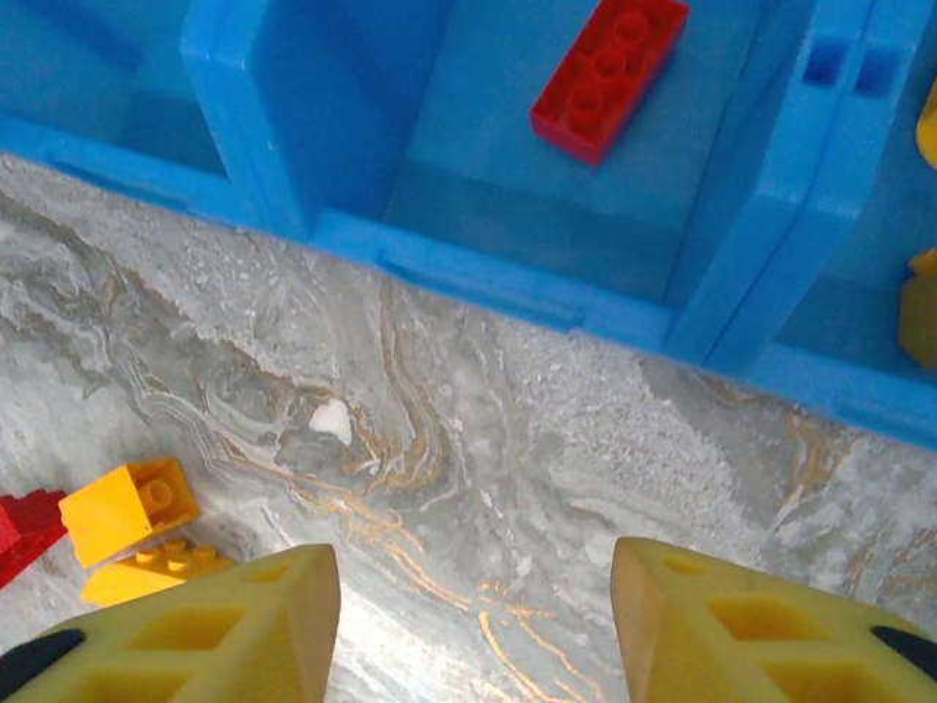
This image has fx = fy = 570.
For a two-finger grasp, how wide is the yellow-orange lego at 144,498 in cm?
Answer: approximately 3 cm
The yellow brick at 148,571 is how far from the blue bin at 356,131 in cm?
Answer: approximately 20 cm
